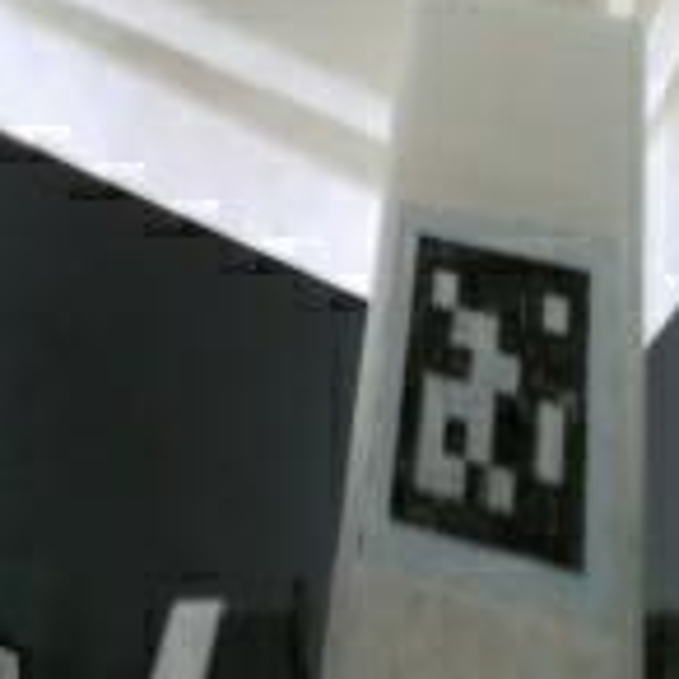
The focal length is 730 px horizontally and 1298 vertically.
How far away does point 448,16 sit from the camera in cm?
8.1

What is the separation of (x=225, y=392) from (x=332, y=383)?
1.37 inches

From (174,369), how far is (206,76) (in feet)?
0.373

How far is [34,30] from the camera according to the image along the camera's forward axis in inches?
4.92

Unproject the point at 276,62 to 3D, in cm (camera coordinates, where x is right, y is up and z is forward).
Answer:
(-1.0, 2.6, 12.2)

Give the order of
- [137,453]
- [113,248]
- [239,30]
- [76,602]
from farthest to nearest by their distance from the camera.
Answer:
[76,602] → [137,453] → [113,248] → [239,30]

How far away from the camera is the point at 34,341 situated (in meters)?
0.233

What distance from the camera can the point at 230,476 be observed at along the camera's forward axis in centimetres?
26.2

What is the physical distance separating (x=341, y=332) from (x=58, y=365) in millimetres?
91

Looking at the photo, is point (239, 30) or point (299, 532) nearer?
point (239, 30)

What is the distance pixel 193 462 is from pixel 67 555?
83 mm

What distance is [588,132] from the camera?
7.6 cm

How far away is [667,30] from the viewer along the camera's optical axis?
110mm

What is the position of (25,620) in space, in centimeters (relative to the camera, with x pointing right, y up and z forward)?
(-14.1, -7.1, 35.4)

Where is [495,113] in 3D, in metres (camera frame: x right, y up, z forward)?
(0.017, 0.014, 0.078)

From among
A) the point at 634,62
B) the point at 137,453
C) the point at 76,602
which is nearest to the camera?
the point at 634,62

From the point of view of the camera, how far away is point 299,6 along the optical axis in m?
0.124

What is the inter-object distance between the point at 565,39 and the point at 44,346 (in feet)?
0.637

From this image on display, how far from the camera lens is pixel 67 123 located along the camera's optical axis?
0.441 ft

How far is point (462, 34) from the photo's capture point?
80 mm

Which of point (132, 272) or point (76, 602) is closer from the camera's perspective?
point (132, 272)

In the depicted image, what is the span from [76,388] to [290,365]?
2.83 inches

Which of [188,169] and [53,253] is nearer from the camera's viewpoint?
[188,169]
